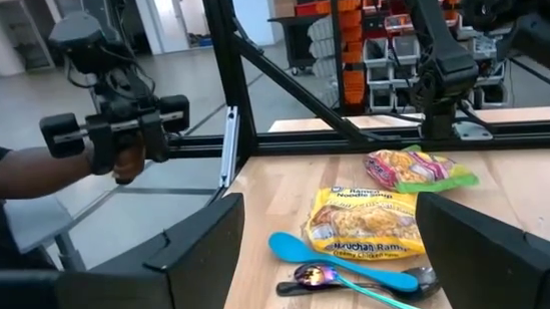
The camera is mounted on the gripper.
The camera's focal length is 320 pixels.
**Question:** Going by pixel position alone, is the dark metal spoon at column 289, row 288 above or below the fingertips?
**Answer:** below

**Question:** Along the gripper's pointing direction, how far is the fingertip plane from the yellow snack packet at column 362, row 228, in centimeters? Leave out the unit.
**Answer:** 21.3

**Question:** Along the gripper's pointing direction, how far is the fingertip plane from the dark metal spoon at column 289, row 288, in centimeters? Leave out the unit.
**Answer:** 17.5

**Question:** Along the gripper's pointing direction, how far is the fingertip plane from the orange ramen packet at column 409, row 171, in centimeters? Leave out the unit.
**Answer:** 30.8

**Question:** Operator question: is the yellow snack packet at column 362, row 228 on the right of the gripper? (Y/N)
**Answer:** Y

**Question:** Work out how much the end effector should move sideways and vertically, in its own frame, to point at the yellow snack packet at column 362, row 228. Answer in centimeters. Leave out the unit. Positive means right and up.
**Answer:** (+6.0, -15.6)

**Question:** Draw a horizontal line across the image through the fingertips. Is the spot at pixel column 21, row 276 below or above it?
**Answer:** below

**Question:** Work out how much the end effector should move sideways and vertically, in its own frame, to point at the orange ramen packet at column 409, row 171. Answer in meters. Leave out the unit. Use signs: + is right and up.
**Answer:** (+0.140, -0.128)

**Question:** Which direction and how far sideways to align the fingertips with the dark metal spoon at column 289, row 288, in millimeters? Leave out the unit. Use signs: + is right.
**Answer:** -21

